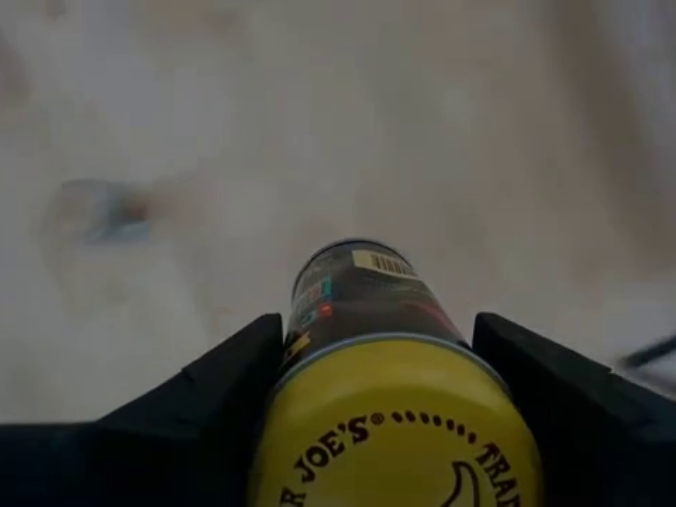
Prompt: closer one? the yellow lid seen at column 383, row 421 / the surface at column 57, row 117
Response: The yellow lid seen at column 383, row 421

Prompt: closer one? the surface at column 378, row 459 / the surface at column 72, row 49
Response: The surface at column 378, row 459

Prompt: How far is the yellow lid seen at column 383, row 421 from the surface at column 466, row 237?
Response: 28.4 centimetres

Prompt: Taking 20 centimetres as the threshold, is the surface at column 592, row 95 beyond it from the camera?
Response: Yes

